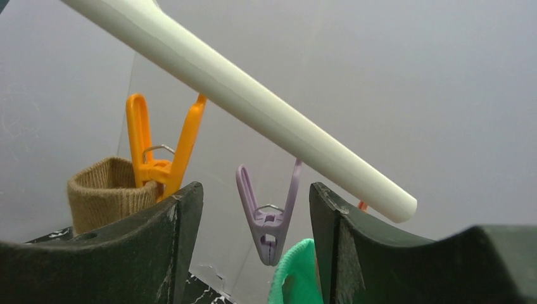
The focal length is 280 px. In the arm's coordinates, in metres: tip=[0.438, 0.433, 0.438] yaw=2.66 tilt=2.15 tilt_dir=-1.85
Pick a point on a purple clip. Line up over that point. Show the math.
Purple clip: pixel (267, 221)
Spot straight below the gripper: (253, 191)
Offset right in the picture ≈ 0.012 m
Offset up in the picture ≈ -0.010 m
Picture right, in the arm's axes = (cos(yaw), sin(yaw)) = (cos(2.66), sin(2.66)) = (-0.886, 0.463)
Picture up, in the arm's axes = (-sin(yaw), cos(yaw)) = (-0.463, -0.886)
Move = offset right · picture right + offset up · picture up = 0.012 · (-0.886, 0.463) + (-0.010) · (-0.463, -0.886) = (-0.006, 0.014) m
New position = tip + move = (0.438, 0.433) + (-0.006, 0.014) = (0.432, 0.447) m
Length of the move = √((-0.006)² + 0.014²) = 0.015 m
Lined up to begin with (within 0.02 m)? 0.015 < 0.02, so yes
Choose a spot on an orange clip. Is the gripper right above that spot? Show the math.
Orange clip: pixel (157, 170)
Spot straight below the gripper: (253, 191)
Offset right in the picture ≈ -0.045 m
Offset up in the picture ≈ -0.022 m, after correcting for the viewing angle (in raw pixels, the point is above the landing spot)
Picture right, in the arm's axes = (cos(yaw), sin(yaw)) = (cos(2.66), sin(2.66)) = (-0.886, 0.463)
Picture up, in the arm's axes = (-sin(yaw), cos(yaw)) = (-0.463, -0.886)
Move = offset right · picture right + offset up · picture up = -0.045 · (-0.886, 0.463) + (-0.022) · (-0.463, -0.886) = (0.050, -0.001) m
New position = tip + move = (0.438, 0.433) + (0.050, -0.001) = (0.488, 0.432) m
Length of the move = √(0.050² + (-0.001)²) = 0.050 m
Lined up (within 0.02 m)? 0.050 ≥ 0.02, so no
